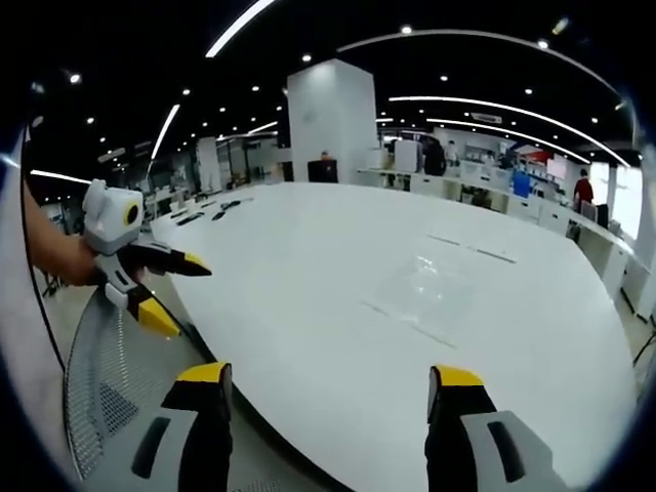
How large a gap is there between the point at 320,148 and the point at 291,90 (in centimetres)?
141.1

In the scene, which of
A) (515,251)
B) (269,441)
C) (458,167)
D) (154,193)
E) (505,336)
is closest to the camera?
(269,441)

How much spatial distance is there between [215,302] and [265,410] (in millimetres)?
233

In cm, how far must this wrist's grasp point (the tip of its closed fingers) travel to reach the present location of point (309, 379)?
12.6

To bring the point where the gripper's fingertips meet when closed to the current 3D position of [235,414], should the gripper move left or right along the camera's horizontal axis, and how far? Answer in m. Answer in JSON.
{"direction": "left", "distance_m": 0.114}

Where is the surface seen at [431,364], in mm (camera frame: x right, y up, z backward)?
(124, -123, -223)

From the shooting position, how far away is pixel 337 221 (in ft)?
2.30

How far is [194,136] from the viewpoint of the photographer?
441.9 centimetres

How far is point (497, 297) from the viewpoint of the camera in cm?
31.1

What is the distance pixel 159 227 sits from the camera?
93.5 centimetres

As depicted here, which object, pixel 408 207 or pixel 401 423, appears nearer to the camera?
pixel 401 423

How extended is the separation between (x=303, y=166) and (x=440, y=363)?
3.49 m

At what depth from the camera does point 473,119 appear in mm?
4157

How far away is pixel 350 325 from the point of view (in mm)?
298

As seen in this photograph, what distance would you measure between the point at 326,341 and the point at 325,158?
2945 millimetres

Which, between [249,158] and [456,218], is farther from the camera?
[249,158]

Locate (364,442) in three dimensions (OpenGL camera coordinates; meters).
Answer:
(0.033, -0.168, -0.150)

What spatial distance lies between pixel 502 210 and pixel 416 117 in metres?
4.78

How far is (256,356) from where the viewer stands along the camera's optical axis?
25.1 centimetres

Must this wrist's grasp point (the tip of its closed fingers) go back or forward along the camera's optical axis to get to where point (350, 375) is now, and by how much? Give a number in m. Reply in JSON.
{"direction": "forward", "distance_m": 0.096}

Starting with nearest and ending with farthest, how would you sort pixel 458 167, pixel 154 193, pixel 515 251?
pixel 515 251
pixel 458 167
pixel 154 193

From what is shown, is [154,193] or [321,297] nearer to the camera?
[321,297]

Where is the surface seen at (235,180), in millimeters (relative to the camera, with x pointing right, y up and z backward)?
(-2721, 2382, -5565)

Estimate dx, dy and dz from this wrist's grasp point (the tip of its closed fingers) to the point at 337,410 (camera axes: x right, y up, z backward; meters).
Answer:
(-0.002, -0.096, -0.057)

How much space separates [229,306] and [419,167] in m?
2.69

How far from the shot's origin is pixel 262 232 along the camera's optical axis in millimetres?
663

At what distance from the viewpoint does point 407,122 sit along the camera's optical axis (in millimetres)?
5149
